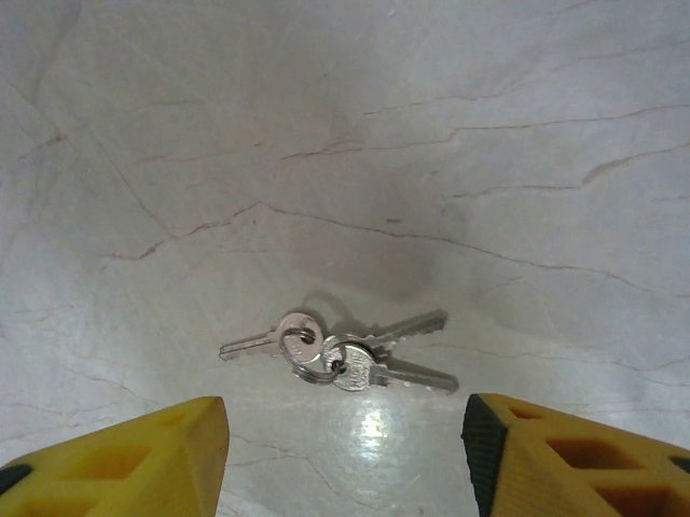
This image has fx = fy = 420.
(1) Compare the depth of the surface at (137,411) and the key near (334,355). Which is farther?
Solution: the surface at (137,411)
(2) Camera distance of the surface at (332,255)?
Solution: 128 millimetres
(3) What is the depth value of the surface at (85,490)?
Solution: 58 millimetres
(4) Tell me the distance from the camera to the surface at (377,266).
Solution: 124 millimetres
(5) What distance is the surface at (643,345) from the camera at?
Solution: 107 millimetres
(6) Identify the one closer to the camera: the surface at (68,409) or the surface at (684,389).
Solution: the surface at (684,389)
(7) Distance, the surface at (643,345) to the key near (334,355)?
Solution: 83 millimetres
